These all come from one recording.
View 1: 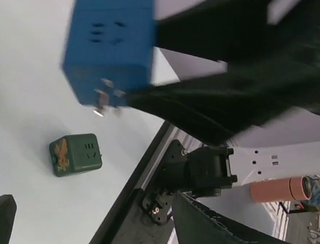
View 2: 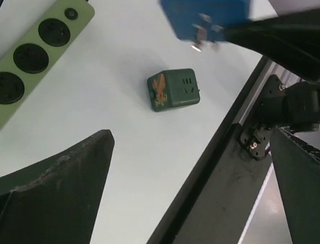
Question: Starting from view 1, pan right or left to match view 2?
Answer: Left

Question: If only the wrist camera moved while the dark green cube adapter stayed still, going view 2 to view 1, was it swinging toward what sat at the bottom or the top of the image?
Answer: The top

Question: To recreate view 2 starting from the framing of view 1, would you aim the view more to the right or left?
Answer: Left

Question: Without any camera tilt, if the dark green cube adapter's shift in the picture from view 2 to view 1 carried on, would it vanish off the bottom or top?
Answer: Bottom

